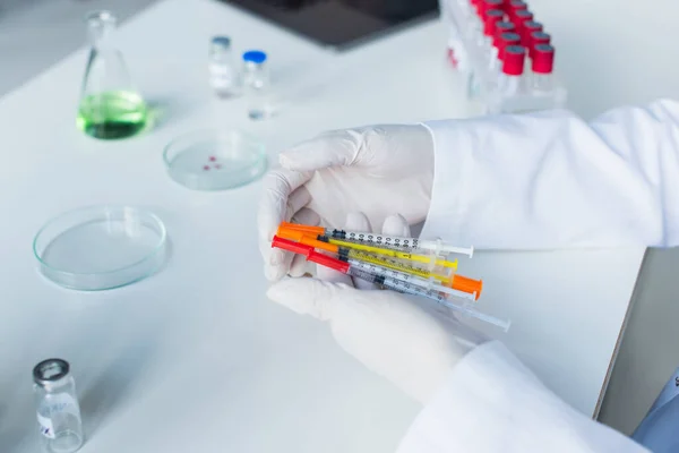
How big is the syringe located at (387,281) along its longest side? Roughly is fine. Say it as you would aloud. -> Six inches
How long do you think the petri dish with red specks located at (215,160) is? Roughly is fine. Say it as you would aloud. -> Three inches
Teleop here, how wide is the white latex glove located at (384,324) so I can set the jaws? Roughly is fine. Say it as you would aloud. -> Four inches
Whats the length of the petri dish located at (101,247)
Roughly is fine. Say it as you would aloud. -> Four inches
